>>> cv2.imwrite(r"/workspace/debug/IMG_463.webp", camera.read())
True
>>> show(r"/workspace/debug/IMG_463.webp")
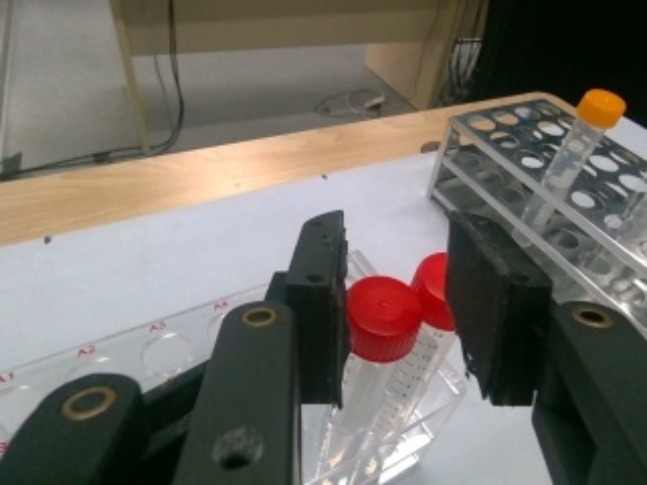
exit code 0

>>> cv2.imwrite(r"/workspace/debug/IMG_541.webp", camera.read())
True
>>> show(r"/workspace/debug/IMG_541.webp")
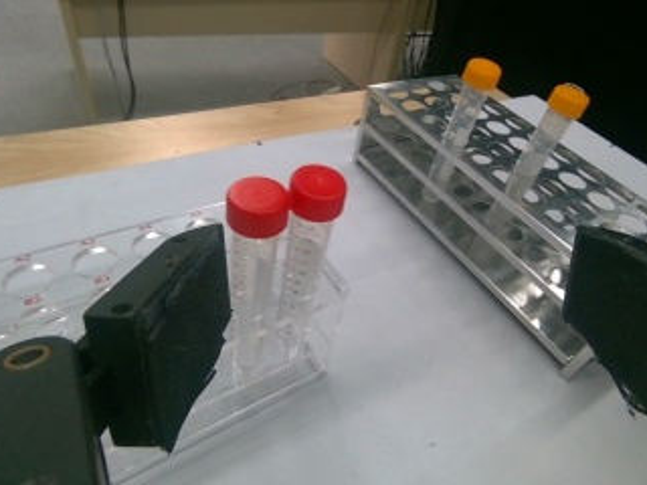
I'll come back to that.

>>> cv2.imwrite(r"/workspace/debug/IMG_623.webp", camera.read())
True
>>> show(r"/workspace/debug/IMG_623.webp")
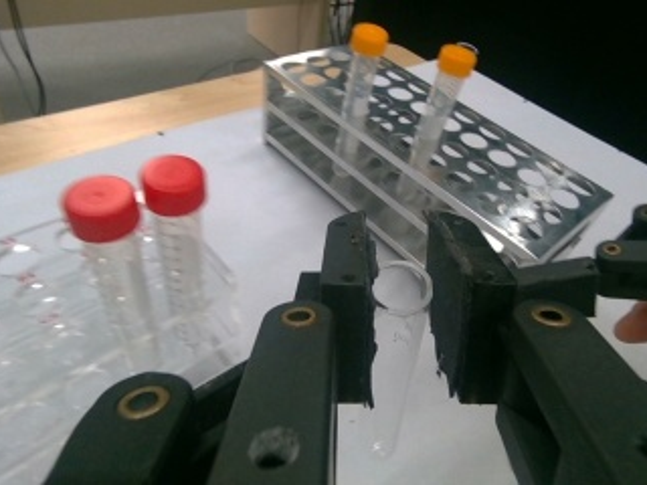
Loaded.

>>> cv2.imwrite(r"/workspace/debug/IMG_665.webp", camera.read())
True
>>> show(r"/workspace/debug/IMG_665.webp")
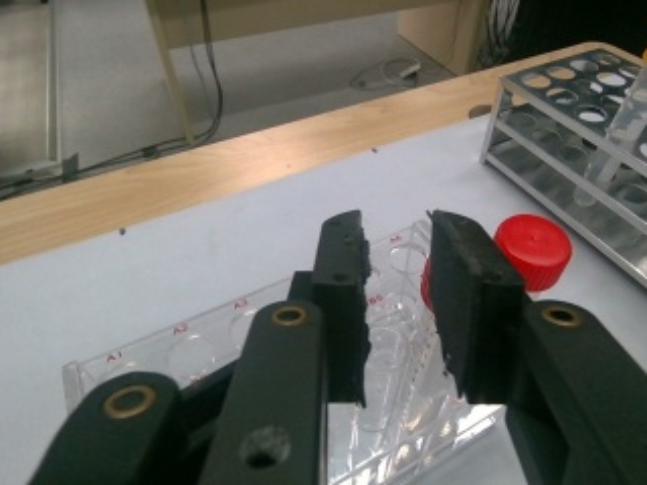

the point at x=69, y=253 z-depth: 11.6 in
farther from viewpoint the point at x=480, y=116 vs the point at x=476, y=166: the point at x=480, y=116
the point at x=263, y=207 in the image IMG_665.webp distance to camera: 12.6 in
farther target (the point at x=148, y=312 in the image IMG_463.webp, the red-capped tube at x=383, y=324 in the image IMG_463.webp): the point at x=148, y=312 in the image IMG_463.webp
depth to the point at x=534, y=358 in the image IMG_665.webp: 2.6 in
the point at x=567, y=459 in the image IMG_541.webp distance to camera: 8.8 in
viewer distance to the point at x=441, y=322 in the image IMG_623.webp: 3.8 in
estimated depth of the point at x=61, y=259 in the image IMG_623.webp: 7.5 in
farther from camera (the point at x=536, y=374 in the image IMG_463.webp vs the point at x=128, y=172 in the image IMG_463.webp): the point at x=128, y=172 in the image IMG_463.webp
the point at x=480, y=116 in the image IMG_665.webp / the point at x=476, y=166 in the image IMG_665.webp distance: 4.5 in
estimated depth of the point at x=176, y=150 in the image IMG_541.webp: 16.2 in
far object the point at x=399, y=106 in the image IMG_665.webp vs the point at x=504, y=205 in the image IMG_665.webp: the point at x=399, y=106 in the image IMG_665.webp
